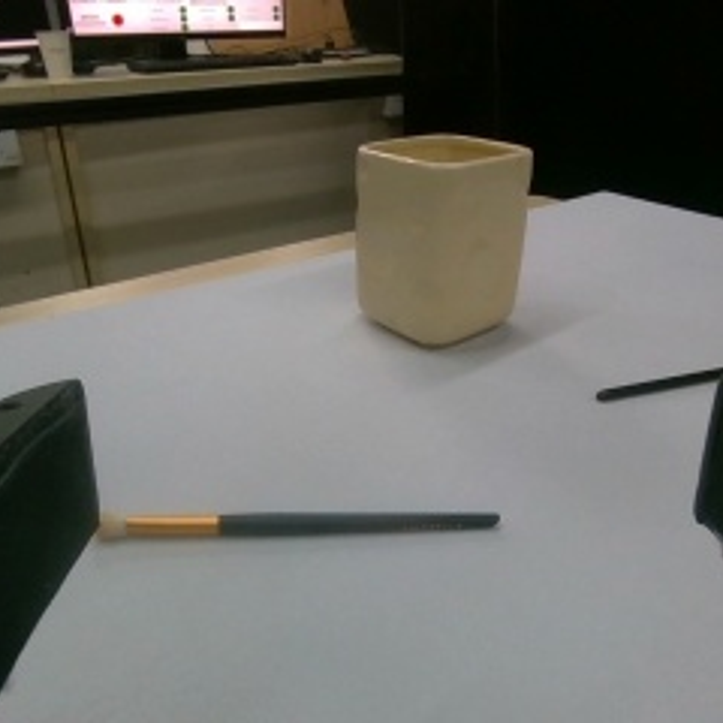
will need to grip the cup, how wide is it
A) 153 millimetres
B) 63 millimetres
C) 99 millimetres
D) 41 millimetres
C) 99 millimetres

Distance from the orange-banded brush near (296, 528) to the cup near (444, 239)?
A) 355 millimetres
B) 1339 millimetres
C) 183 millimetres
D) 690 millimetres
C) 183 millimetres

